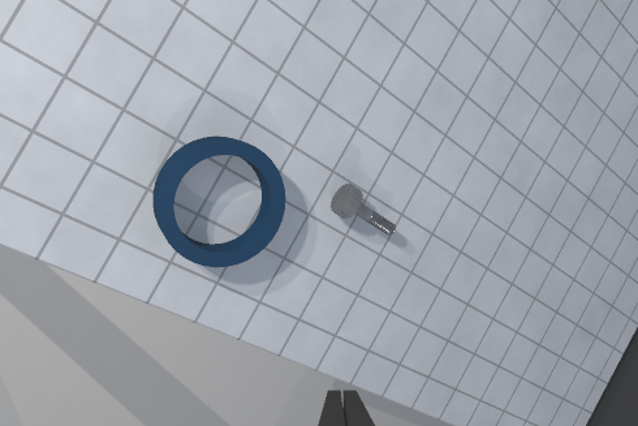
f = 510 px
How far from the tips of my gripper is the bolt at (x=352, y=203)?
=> The Euclidean distance from the gripper fingertips to the bolt at (x=352, y=203) is 28.0 centimeters.
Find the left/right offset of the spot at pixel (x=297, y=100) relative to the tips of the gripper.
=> The left/right gap between the gripper fingers and the spot at pixel (x=297, y=100) measures 2.0 centimeters to the left.
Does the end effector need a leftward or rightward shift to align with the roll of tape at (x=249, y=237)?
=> Relative to the gripper, the roll of tape at (x=249, y=237) is on the left.
